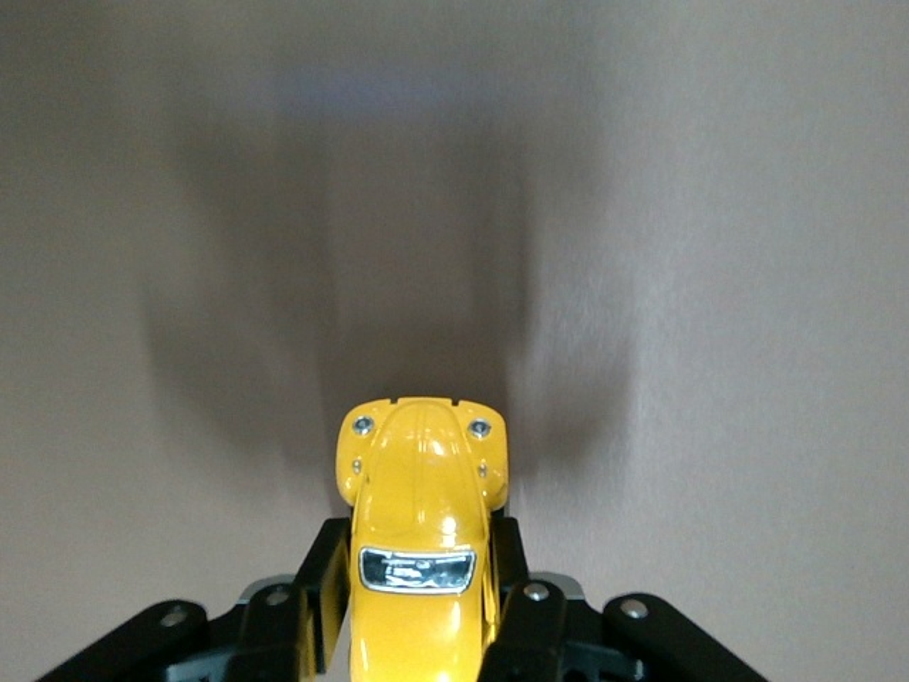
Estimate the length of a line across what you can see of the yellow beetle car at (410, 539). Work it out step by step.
Real span ≈ 3.3 cm
Edge pixels: (351, 539), (489, 539)
Span in the image = 489 - 351 = 138 px
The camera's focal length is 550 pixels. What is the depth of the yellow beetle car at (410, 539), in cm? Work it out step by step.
Distance = focal length * real span / span in the image = 550 * 3.3 / 138 = 13.2 cm
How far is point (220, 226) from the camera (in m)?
0.155
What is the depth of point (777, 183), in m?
0.140
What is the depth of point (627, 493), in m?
0.163
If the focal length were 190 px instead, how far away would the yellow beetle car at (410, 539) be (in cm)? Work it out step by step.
Distance = focal length * real span / span in the image = 190 * 3.3 / 138 = 4.5 cm
